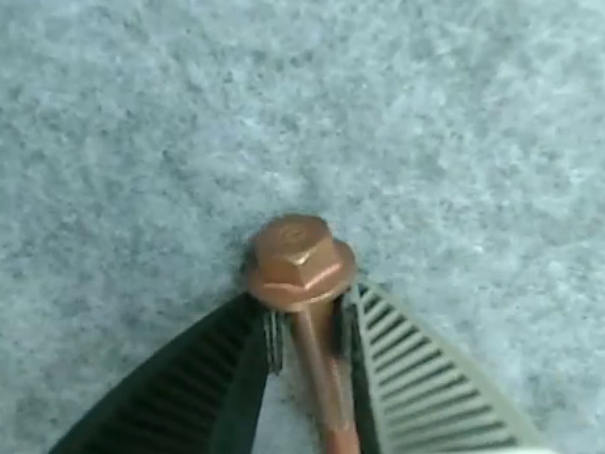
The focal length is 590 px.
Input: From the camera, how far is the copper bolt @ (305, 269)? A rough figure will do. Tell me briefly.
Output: About 108 mm.
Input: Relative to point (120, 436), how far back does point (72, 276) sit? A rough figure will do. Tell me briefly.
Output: 35 mm farther.
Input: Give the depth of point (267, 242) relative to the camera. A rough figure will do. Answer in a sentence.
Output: That's 112 mm.
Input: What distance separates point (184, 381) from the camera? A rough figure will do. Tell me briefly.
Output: 101 mm from the camera.
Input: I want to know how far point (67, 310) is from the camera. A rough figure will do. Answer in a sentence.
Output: Point (67, 310) sits about 126 mm away.
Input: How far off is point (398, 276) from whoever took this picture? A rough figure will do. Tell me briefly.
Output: Depth: 118 mm.
